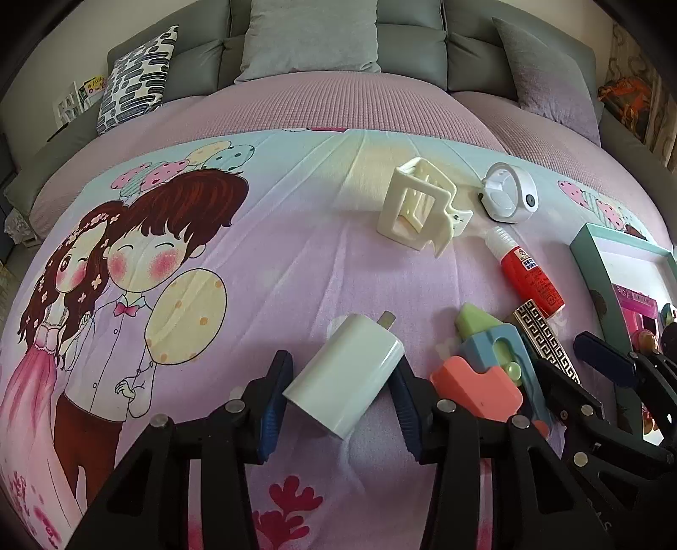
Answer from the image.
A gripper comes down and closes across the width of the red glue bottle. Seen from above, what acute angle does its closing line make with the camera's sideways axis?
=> 24 degrees
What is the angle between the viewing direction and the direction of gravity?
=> 35 degrees
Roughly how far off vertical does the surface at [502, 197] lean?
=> 75 degrees
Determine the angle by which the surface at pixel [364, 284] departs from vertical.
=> 90 degrees
